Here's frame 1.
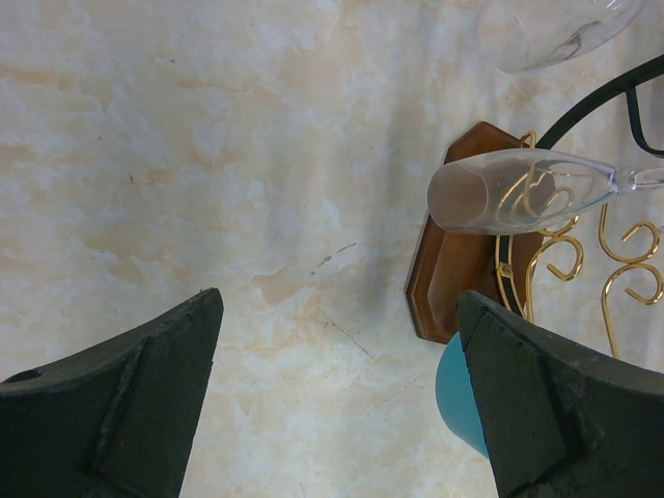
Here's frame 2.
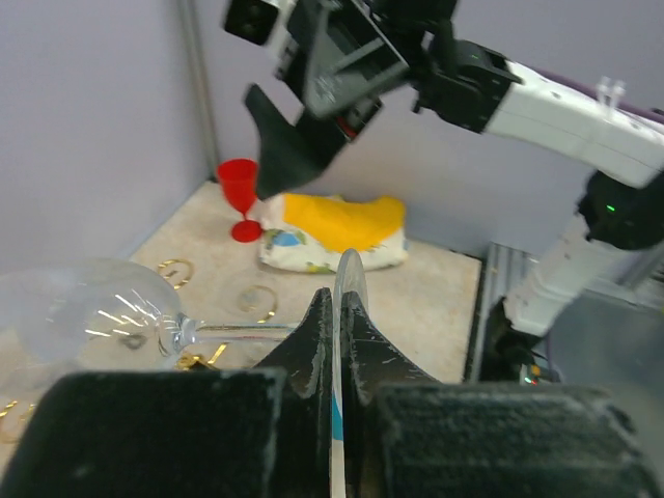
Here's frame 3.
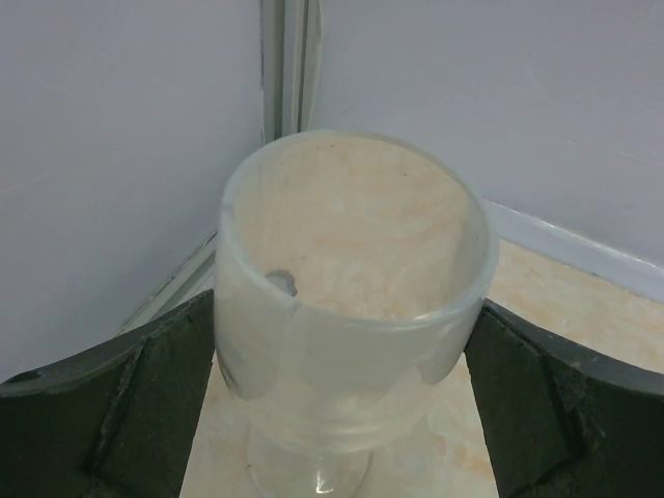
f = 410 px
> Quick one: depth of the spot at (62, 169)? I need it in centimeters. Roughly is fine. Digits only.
20
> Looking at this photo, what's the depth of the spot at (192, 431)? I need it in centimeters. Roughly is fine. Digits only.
12
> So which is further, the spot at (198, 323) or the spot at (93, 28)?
spot at (93, 28)
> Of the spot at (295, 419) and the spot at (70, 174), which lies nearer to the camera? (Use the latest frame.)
spot at (295, 419)
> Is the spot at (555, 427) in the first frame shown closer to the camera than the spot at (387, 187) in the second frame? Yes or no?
yes
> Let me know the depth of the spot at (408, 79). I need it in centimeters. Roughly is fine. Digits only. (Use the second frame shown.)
37
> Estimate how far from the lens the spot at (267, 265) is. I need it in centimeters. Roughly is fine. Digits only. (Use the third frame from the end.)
33
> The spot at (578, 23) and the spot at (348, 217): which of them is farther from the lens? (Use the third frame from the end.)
spot at (348, 217)
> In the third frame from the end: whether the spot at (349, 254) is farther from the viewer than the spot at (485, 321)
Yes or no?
yes
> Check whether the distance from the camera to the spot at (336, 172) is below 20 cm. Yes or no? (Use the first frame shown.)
no
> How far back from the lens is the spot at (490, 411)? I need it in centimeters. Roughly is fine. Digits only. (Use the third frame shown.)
12
